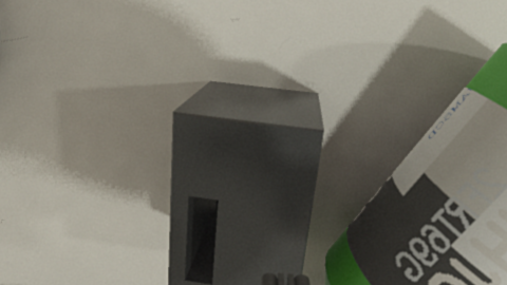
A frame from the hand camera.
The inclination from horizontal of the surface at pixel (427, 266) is 42°.
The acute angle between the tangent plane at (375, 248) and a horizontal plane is 65°.
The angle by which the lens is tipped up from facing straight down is 20°.
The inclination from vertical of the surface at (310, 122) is 0°.
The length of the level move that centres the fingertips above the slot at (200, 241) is 1in.
